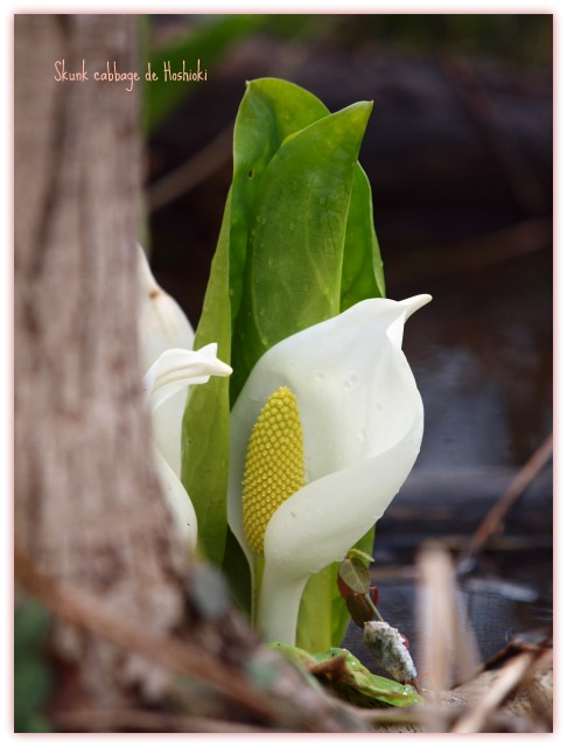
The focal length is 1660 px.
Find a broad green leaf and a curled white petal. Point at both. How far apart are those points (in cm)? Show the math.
Broad green leaf: pixel (210, 411), depth ~ 66.2 cm
Curled white petal: pixel (336, 445), depth ~ 66.2 cm
Offset across the image ~ 5.2 cm
Depth offset = 66.2 - 66.2 = 0.0 cm
Straight-line distance = sqrt(offset across the image**2 + depth offset**2) = sqrt(5.2**2 + 0.0**2) = 5.2 cm
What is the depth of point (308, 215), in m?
0.675
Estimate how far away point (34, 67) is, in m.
0.499
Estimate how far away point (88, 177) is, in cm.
49.5
